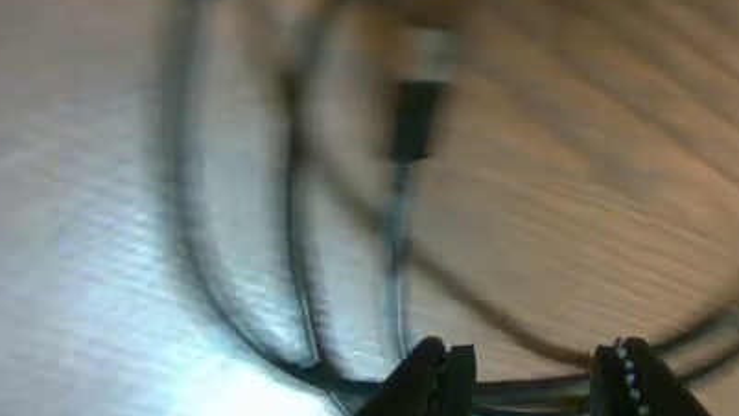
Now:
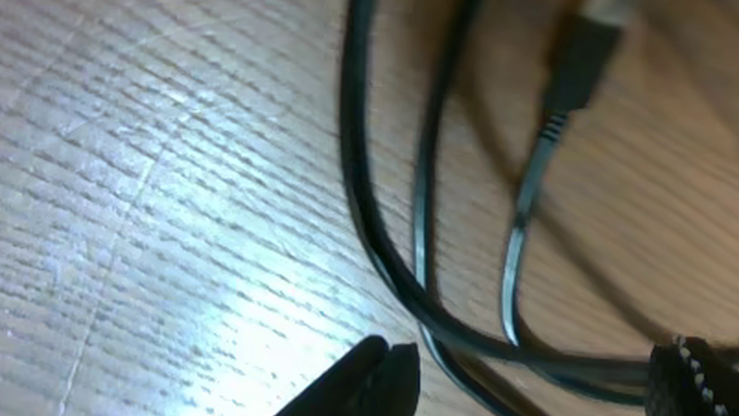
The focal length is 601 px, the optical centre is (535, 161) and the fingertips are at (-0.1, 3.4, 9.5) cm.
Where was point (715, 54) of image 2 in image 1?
[547, 90]
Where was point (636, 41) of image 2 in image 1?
[472, 92]
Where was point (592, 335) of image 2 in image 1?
[488, 364]
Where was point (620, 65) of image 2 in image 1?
[459, 115]
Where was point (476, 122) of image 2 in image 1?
[332, 184]
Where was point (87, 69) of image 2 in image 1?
out of view
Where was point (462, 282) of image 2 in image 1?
[347, 336]
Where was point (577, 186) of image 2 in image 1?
[441, 229]
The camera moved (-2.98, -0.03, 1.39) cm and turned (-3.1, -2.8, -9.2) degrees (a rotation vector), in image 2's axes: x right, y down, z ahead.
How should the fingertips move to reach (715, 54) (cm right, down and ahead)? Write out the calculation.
Same point in image 1: (547, 90)
Lens distortion: small
Without the rotation = (547, 90) rotated by (3.1, 2.8, 9.2) degrees = (590, 62)
Parallax in x = 590 - 715 = -125 px
Pixels from centre = 590 - 535 = 55 px
Depth = (focal length * move right - pixels from centre * move ahead) / parallax = (601 * (-2.98) - 55 * 1.39) / (-125) = (-1790.98 - 76.45) / (-125) = -1867.43 / (-125) = 14.9 cm
Right of the camera = (x - centre x) * depth / focal length = (715 - 535) * 14.9 / 601 = 4.5 cm
Down from the camera = (y - centre y) * depth / focal length = (54 - 161) * 14.9 / 601 = -2.7 cm
Offset = (right, down, depth) - fingertips = (4.5, -2.7, 14.9) - (-0.1, 3.4, 9.5) = (4.6, -6.1, 5.4) cm
Would closing now pinch that exact spot? no
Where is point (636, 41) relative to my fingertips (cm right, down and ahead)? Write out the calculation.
Same point in image 1: (472, 92)
Lens distortion: small
Without the rotation = (472, 92) rotated by (3.1, 2.8, 9.2) degrees = (516, 52)
Parallax in x = 516 - 636 = -120 px
Pixels from centre = 516 - 535 = -19 px
Depth = (focal length * move right - pixels from centre * move ahead) / parallax = (601 * (-2.98) - (-19) * 1.39) / (-120) = (-1790.98 - (-26.41)) / (-120) = -1764.57 / (-120) = 14.7 cm
Right of the camera = (x - centre x) * depth / focal length = (636 - 535) * 14.7 / 601 = 2.5 cm
Down from the camera = (y - centre y) * depth / focal length = (41 - 161) * 14.7 / 601 = -2.9 cm
Offset = (right, down, depth) - fingertips = (2.5, -2.9, 14.7) - (-0.1, 3.4, 9.5) = (2.6, -6.3, 5.2) cm
Would closing now pinch that exact spot? no
